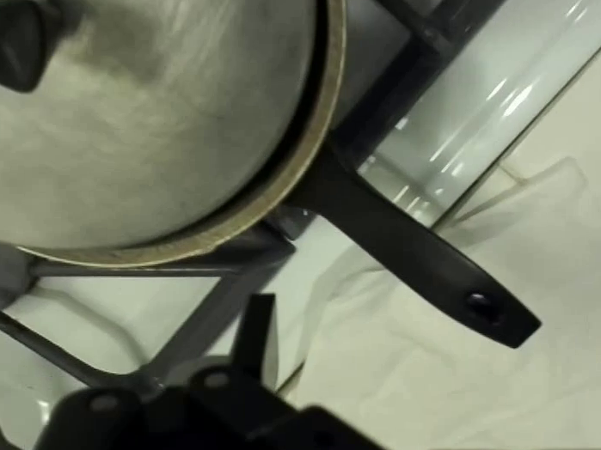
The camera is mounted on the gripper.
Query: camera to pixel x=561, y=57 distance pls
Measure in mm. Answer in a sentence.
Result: The distance between the lens and pixel x=561, y=57 is 266 mm.
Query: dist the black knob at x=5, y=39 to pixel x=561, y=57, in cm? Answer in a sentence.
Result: The black knob at x=5, y=39 and pixel x=561, y=57 are 21.6 cm apart.
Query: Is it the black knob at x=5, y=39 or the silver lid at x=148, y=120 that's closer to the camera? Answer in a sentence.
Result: The black knob at x=5, y=39 and the silver lid at x=148, y=120 differ in depth, and the closer of them is the black knob.
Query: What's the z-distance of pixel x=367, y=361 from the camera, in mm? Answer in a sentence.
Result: The range from the camera to pixel x=367, y=361 is 317 mm.
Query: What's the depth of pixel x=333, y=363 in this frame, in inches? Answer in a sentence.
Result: In camera coordinates, pixel x=333, y=363 has a depth of 12.5 in.
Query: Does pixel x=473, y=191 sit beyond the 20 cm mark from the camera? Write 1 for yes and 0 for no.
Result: 1
